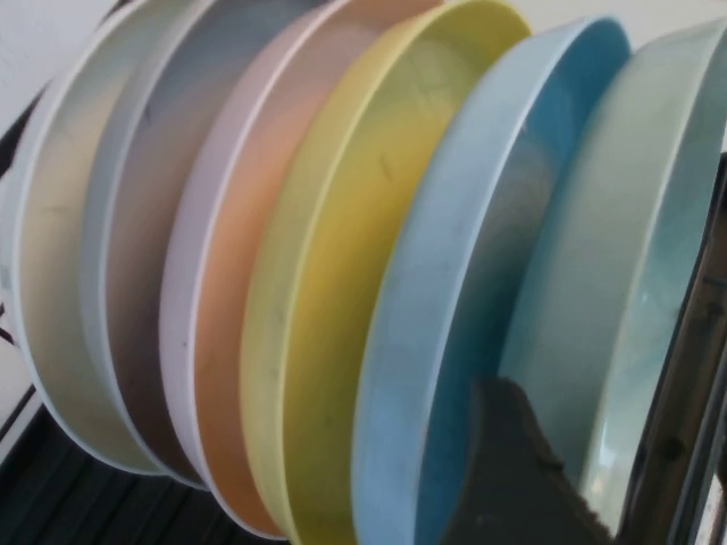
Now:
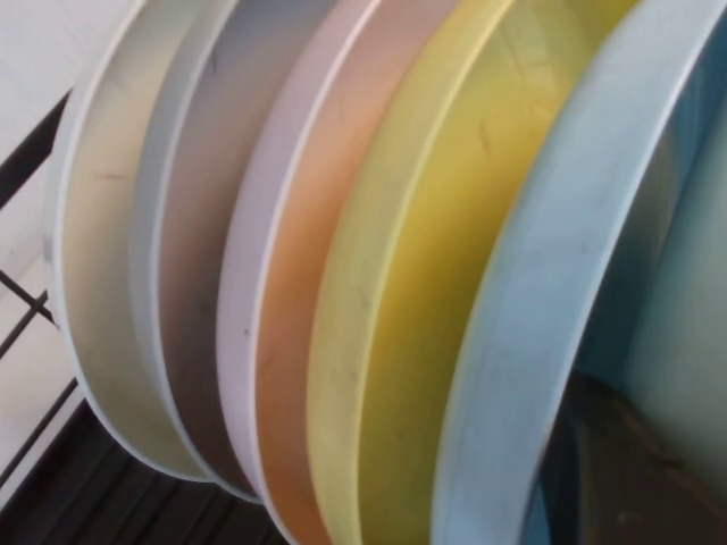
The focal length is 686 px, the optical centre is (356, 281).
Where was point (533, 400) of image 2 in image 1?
[411, 386]
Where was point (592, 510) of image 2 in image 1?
on the gripper
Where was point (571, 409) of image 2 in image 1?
on the gripper
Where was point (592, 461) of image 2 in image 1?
on the gripper
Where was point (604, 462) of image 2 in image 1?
on the gripper
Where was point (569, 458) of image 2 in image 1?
on the gripper
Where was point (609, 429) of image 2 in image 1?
on the gripper
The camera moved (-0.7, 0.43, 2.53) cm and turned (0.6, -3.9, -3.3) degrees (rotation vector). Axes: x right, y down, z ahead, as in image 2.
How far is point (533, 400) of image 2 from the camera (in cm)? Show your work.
Same point in image 1: (411, 386)
Lens distortion: small
Corrected for the turn = (411, 386) rotated by (-0.6, 3.9, 3.3) degrees = (452, 399)
Disparity in x = 452 - 533 = -81 px
Pixels from centre = 452 - 356 = 96 px
Depth = (focal length · move right - pixels from centre · move ahead) / disparity = (686 · (-0.7) - 96 · 2.53) / (-81) = (-480.2 - 242.88) / (-81) = -723.08 / (-81) = 8.9 cm
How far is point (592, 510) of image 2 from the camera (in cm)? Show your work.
Same point in image 1: it moves with the camera, so can't triangulate
Depth by eye ≈ 7.5 cm
